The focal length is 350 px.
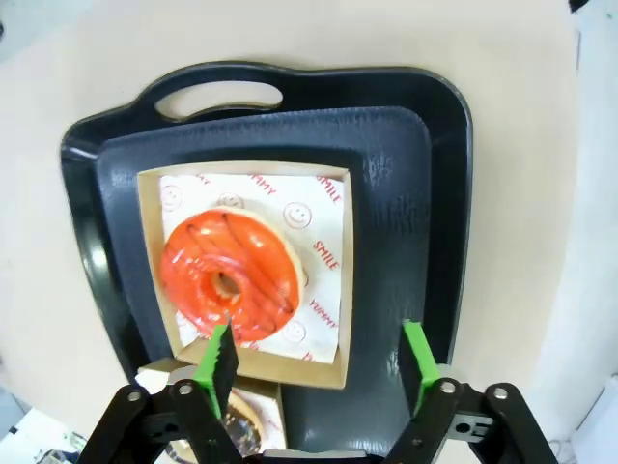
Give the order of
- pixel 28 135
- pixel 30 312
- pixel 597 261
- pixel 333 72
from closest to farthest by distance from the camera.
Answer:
1. pixel 333 72
2. pixel 28 135
3. pixel 30 312
4. pixel 597 261

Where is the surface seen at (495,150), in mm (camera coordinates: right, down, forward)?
(105, -52, 178)

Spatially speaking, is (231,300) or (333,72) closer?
(333,72)

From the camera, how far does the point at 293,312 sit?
0.681 feet

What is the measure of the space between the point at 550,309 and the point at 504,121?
0.136 meters

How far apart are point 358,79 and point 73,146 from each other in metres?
0.215

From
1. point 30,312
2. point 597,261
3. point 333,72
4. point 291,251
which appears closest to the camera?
point 333,72

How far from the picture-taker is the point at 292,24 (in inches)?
6.88

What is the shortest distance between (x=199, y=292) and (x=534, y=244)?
0.215 metres

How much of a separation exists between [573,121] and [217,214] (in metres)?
0.220

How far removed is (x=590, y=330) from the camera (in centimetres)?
106.2

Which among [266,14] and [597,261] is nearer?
[266,14]

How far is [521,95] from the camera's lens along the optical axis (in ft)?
0.532

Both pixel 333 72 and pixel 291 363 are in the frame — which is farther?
pixel 291 363

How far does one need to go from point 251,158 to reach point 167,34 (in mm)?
103

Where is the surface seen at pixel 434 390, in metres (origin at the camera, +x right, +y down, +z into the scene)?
(0.035, 0.043, 0.091)

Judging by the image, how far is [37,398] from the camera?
1.550 ft

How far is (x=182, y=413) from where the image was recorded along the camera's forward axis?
82 millimetres

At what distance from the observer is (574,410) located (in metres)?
1.209

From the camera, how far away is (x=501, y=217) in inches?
7.55

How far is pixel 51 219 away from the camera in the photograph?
0.274 m

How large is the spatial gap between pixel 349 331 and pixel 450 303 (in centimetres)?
7.5

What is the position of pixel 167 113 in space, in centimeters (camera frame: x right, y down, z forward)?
(-9.7, -8.4, 20.8)
